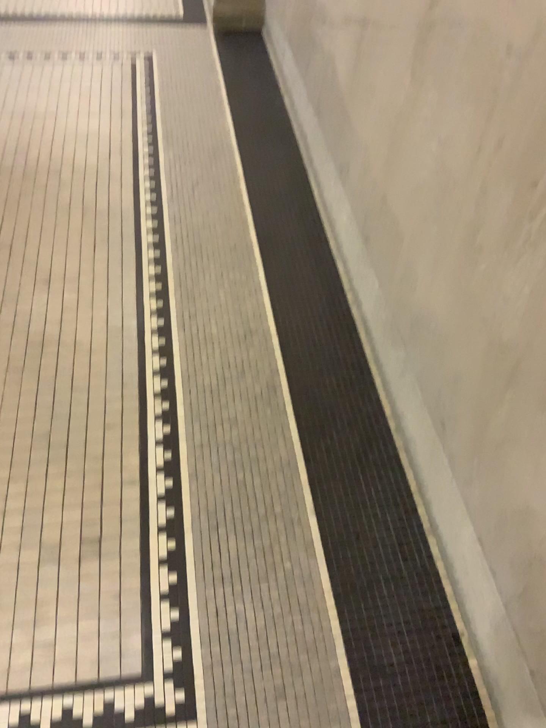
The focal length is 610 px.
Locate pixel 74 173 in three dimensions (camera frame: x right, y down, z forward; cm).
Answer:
(-77, -72, 233)

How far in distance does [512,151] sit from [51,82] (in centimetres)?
243

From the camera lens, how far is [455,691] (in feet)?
4.20

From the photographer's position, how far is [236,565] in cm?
140

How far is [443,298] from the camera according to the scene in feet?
4.27

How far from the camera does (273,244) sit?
2141mm

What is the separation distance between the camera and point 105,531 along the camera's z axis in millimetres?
1428

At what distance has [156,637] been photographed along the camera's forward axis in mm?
1293

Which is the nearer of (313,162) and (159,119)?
(313,162)

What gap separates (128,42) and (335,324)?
6.84ft

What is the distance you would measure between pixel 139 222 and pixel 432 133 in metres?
1.21

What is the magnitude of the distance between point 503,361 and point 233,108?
2.08m

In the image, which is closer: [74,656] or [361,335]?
[74,656]

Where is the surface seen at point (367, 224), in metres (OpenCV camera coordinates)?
(0.27, -0.40, 1.76)

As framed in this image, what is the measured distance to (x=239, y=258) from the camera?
2082 mm

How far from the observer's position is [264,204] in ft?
7.50

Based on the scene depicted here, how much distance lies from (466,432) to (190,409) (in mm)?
758

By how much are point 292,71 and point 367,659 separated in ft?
7.33

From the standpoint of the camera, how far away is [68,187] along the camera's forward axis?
89.3 inches

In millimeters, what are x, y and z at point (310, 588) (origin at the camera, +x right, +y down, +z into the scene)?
(81, 515, 1377)

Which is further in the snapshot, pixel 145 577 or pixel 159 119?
pixel 159 119

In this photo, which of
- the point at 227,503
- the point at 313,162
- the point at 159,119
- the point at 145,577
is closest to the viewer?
the point at 145,577

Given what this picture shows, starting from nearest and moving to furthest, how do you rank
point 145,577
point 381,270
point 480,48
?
point 480,48 < point 145,577 < point 381,270
